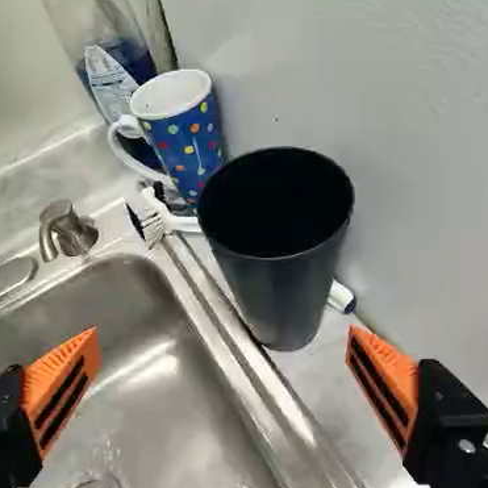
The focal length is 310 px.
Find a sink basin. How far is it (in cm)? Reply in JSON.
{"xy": [197, 463], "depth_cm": 43.7}
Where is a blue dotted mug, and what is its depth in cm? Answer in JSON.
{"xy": [174, 115], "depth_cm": 30.1}
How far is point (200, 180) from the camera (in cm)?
37.7
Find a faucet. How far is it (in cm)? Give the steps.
Pixel: (63, 226)
Endpoints: (60, 200), (72, 255)
Size in pixels = sqrt((72 - 60)^2 + (255 - 200)^2) = 56 px
Real size ≈ 7.3 cm
Depth = focal length * real size / size in pixels = 310 * 7.3 / 56 = 40.4 cm
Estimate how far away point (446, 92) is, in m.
0.130
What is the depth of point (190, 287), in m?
0.358
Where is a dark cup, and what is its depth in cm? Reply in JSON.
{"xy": [276, 207], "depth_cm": 23.0}
